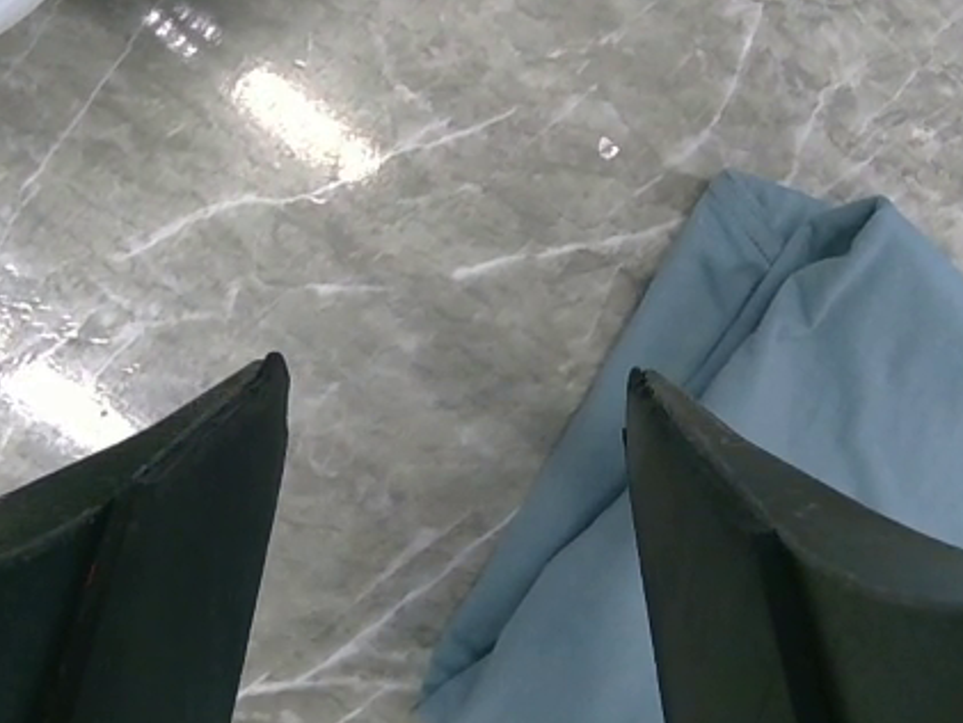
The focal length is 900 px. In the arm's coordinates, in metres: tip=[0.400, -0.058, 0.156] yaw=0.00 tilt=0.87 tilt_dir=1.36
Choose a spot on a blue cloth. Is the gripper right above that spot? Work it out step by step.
Blue cloth: pixel (817, 323)
Where the gripper would land: (370, 314)
Error right in the image ≈ 0.134 m
Error up in the image ≈ 0.000 m
Image right, in the arm's axes = (cos(yaw), sin(yaw)) = (cos(0.00), sin(0.00)) = (1.000, 0.000)
Image up, in the arm's axes = (-sin(yaw), cos(yaw)) = (0.000, 1.000)
Move = error right × image right + error up × image up = 0.134 × (1.000, 0.000) + 0.000 × (0.000, 1.000) = (0.134, 0.000) m
Goal = tip + move = (0.400, -0.058) + (0.134, 0.000) = (0.534, -0.058) m
Distance to move = √(0.134² + 0.000²) = 0.134 m
Lined up (within 0.02 m)? 0.134 ≥ 0.02, so no
